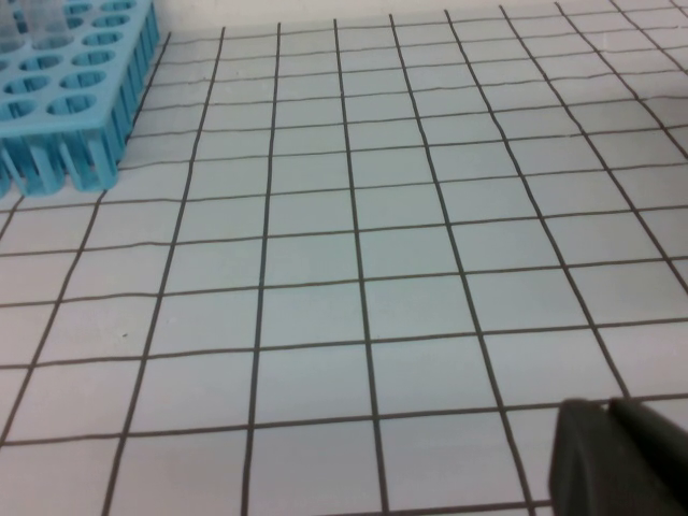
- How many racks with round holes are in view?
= Just one
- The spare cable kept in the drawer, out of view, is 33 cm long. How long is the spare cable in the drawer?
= The spare cable in the drawer is 33 cm long.
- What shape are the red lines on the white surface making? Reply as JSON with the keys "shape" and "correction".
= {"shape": "a grid of squares", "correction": "The lines are dark, not red."}
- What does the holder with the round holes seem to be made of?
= It seems to be made of plastic.
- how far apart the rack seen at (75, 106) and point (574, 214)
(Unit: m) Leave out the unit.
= 0.286
